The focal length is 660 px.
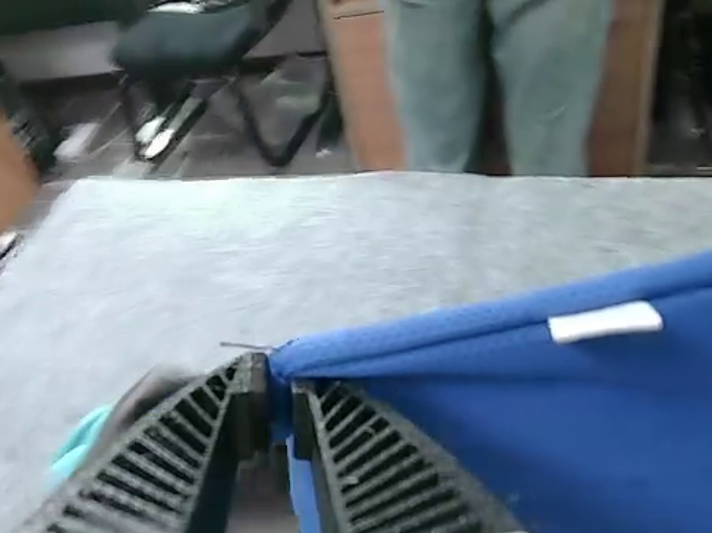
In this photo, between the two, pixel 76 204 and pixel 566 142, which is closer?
pixel 76 204

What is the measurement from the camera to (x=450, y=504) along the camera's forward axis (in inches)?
3.58

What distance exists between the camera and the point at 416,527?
3.47 inches

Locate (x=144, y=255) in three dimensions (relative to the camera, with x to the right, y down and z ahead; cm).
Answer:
(-17.1, -0.9, 52.8)

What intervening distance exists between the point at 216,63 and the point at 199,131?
1.393 feet

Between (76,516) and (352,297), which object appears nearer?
(76,516)

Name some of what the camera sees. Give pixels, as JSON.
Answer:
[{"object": "small white tag", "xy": [604, 324]}]

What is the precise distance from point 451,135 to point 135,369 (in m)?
0.807

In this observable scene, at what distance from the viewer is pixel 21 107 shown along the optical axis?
2.138 meters

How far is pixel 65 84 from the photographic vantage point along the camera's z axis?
2396 millimetres

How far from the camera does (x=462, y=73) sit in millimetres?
1049

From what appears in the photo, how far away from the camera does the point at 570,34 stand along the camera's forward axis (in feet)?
3.125

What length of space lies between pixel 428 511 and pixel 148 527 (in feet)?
0.119

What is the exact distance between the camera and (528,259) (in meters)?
0.450

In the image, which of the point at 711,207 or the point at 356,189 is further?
the point at 356,189

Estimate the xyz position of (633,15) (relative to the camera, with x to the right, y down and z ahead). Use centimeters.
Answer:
(46.6, -42.4, 115.7)

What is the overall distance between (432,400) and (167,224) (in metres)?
0.456

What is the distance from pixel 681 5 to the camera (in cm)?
160.9
